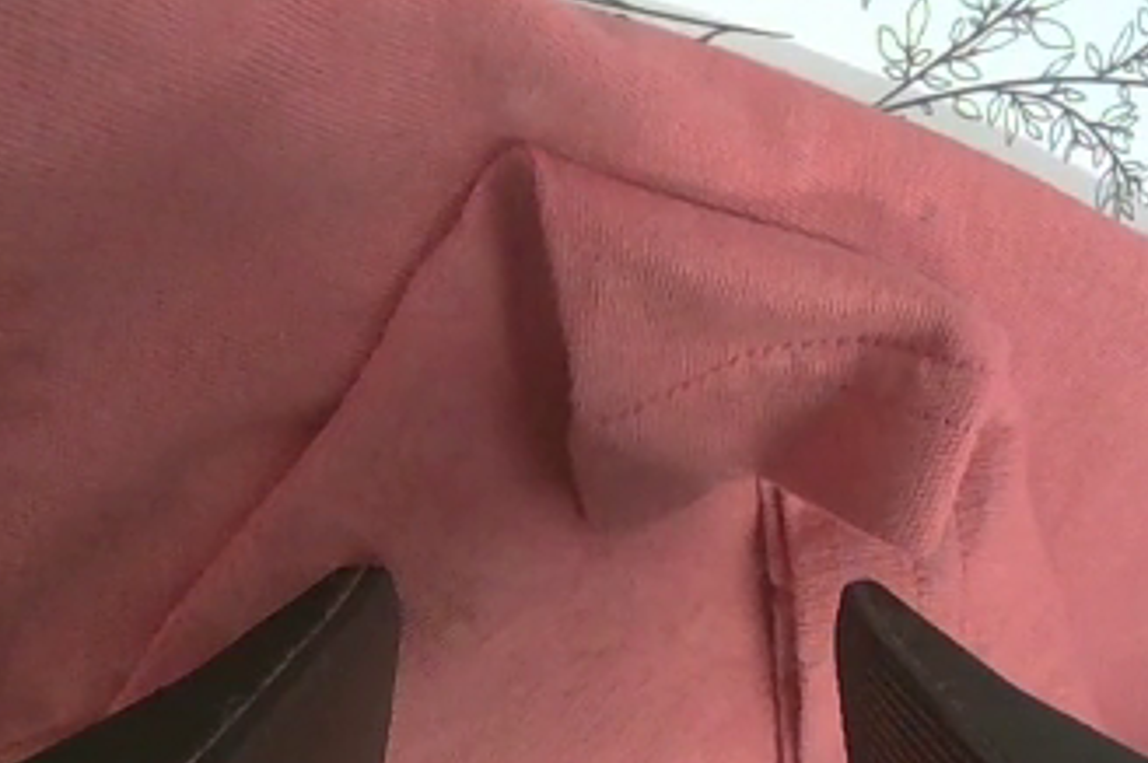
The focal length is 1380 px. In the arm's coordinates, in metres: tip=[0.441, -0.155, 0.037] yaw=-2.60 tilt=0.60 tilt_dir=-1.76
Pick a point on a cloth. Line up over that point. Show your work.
Cloth: at (71, 236)
Where the gripper would land: (568, 565)
Offset right in the image ≈ -0.047 m
Offset up in the image ≈ 0.047 m
Image right, in the arm's axes = (cos(yaw), sin(yaw)) = (cos(-2.60), sin(-2.60)) = (-0.857, -0.516)
Image up, in the arm's axes = (-sin(yaw), cos(yaw)) = (0.516, -0.857)
Move = offset right * image right + offset up * image up = -0.047 * (-0.857, -0.516) + 0.047 * (0.516, -0.857) = (0.065, -0.016) m
Target = tip + move = (0.441, -0.155) + (0.065, -0.016) = (0.506, -0.171) m
Length of the move = sqrt(0.065^2 + (-0.016)^2) = 0.067 m
Lined up already (within 0.02 m)? 0.067 >= 0.02, so no
